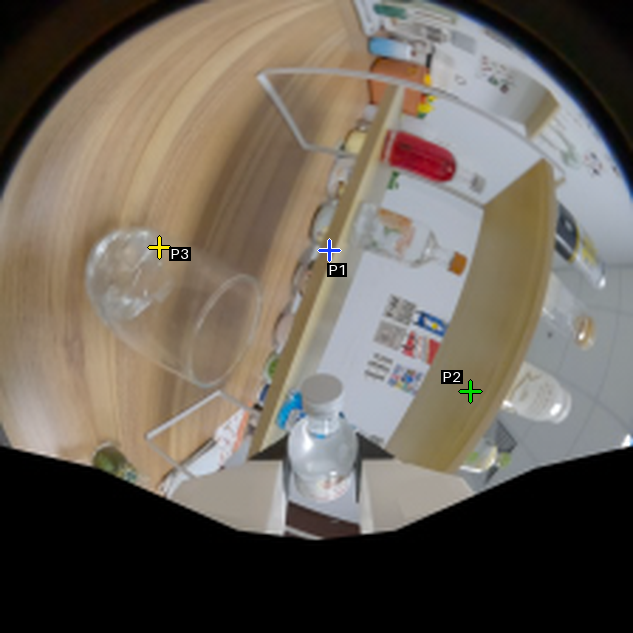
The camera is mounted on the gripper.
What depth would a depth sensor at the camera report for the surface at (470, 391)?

Its depth is about 19.3 cm.

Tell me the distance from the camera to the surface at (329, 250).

Somewhere near 16.3 cm.

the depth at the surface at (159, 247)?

It's about 10.3 cm away.

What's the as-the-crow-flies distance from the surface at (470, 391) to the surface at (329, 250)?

About 18.2 cm.

